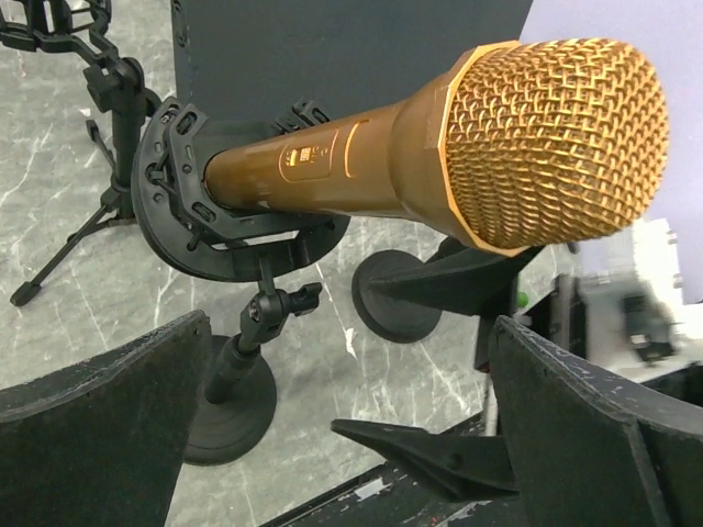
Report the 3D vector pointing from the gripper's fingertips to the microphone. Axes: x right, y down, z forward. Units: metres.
[0.035, -0.039, -0.056]

